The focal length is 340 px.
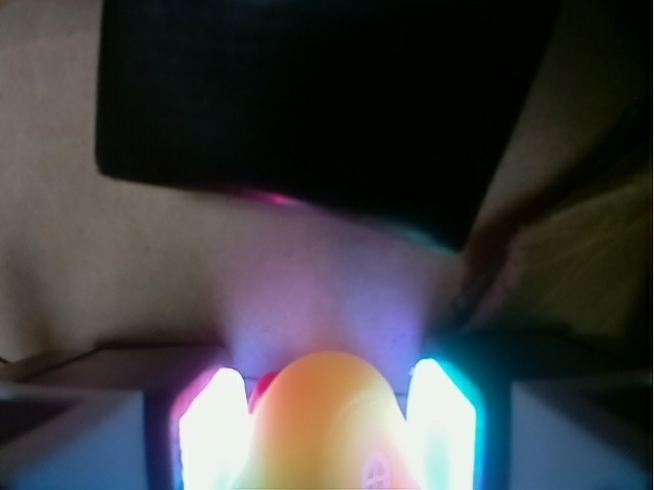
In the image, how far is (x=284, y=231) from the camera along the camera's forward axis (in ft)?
0.19

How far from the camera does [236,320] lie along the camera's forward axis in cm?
6.2

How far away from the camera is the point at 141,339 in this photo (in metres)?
0.06

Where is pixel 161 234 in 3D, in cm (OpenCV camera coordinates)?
(-2.6, -0.3, 5.7)

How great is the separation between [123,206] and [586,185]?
0.08 metres

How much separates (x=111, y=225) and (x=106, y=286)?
0.039 feet

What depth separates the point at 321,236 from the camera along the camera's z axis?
0.06 m

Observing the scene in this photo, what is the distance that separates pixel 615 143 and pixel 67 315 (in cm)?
10.2

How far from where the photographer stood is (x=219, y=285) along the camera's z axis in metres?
0.06

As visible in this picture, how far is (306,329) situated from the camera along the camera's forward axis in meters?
0.06

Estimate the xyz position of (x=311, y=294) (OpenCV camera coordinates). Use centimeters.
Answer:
(0.0, 0.8, 6.0)

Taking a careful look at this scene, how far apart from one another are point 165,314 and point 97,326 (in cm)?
1.4

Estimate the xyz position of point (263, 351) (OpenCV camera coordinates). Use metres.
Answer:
(-0.009, 0.019, 0.064)

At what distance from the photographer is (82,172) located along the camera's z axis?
0.05m

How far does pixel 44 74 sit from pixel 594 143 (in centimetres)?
9.0

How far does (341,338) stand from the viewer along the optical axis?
2.48 inches

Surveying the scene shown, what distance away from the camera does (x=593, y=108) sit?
0.160ft
